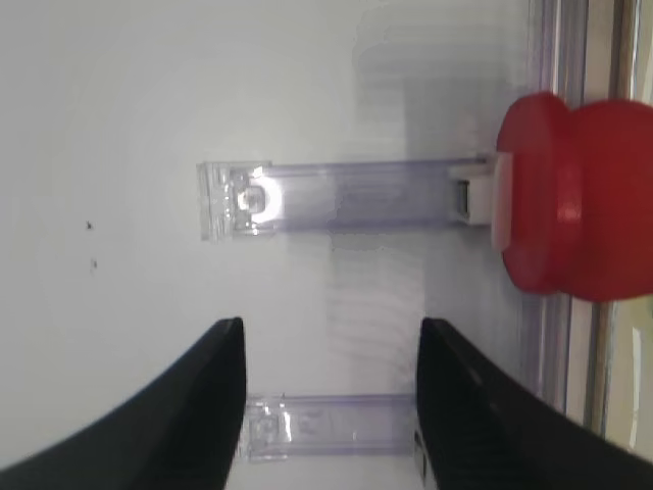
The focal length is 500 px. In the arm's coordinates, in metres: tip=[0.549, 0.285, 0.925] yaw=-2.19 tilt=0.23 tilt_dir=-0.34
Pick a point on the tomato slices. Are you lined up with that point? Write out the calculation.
Tomato slices: at (576, 193)
Spot straight below the gripper: (344, 234)
Error right in the picture ≈ 0.081 m
Error up in the picture ≈ 0.029 m
Picture right, in the arm's axes = (cos(yaw), sin(yaw)) = (cos(-2.19), sin(-2.19)) = (-0.580, -0.814)
Picture up, in the arm's axes = (-sin(yaw), cos(yaw)) = (0.814, -0.580)
Move = error right · picture right + error up · picture up = 0.081 · (-0.580, -0.814) + 0.029 · (0.814, -0.580) = (-0.023, -0.083) m
Target = tip + move = (0.549, 0.285) + (-0.023, -0.083) = (0.526, 0.202) m
Length of the move = √((-0.023)² + (-0.083)²) = 0.086 m
Lined up (within 0.02 m)? 0.086 ≥ 0.02, so no
